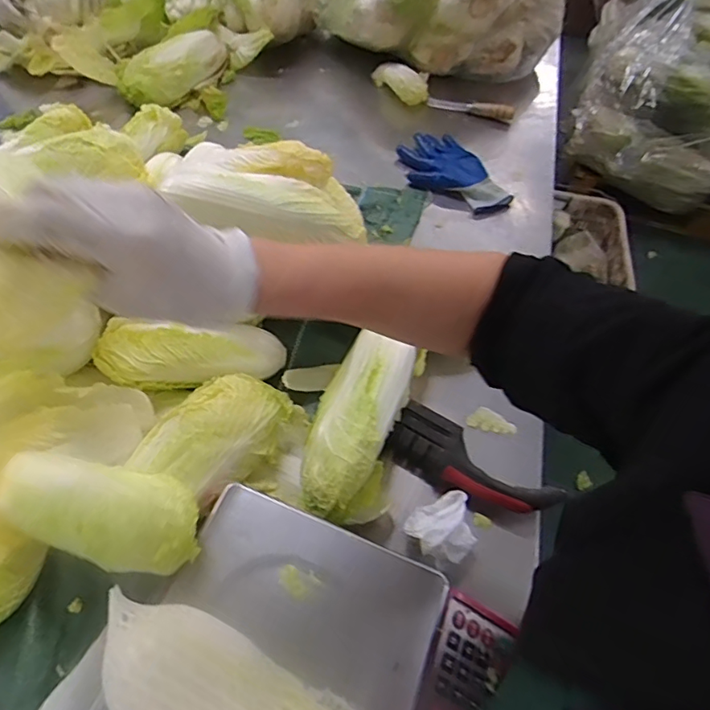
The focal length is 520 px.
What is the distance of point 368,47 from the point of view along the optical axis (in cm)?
116.1

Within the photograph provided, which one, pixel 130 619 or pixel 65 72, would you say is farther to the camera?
pixel 65 72

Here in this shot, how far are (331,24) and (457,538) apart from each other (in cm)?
112.9

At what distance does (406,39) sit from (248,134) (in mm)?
399

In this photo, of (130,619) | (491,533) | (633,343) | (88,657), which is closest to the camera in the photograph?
(633,343)

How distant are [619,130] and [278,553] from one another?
1837 millimetres

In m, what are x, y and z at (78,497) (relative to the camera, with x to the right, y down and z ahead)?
(-0.226, 0.115, 0.409)

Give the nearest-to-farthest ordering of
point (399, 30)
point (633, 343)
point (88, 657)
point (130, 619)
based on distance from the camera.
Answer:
point (633, 343) → point (130, 619) → point (88, 657) → point (399, 30)

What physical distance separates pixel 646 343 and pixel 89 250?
28.1 centimetres

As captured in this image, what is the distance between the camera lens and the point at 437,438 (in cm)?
61.5

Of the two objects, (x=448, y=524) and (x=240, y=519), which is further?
(x=448, y=524)

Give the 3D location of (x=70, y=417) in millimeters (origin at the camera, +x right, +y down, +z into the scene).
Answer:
(-327, 71, 571)

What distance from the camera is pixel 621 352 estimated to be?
0.30 meters

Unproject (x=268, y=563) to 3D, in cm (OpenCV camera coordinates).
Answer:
(-7.9, 18.4, 46.5)

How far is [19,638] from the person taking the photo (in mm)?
496

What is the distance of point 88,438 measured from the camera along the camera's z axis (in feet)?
1.92

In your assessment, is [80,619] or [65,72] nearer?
[80,619]

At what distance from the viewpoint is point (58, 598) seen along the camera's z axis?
1.705 feet

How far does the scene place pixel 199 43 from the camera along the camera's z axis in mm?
1071

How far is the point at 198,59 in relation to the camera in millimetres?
1083

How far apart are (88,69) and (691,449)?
1.16 m

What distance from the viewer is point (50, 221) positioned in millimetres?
201

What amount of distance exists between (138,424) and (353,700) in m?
0.36
